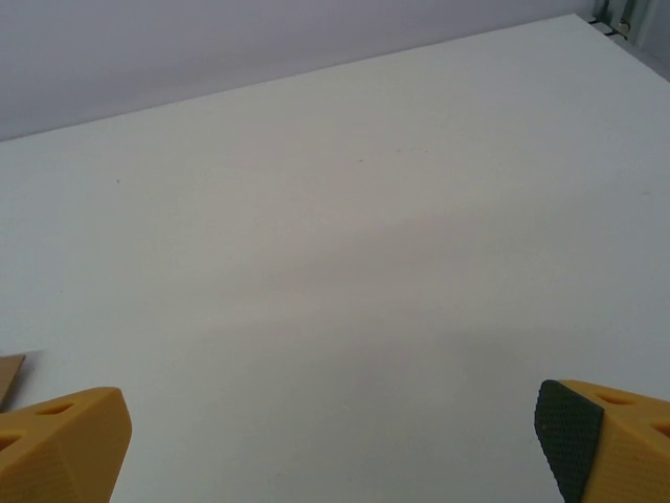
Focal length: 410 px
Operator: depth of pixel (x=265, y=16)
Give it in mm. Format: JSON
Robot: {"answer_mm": 390}
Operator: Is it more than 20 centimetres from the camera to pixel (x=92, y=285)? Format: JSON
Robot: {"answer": true}
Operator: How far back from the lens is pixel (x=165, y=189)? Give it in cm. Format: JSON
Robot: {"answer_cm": 30.4}
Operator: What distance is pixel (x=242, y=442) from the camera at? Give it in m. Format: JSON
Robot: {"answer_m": 0.172}
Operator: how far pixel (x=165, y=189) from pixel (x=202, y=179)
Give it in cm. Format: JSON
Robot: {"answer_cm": 2.8}
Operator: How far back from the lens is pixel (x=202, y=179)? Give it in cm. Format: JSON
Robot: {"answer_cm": 30.4}
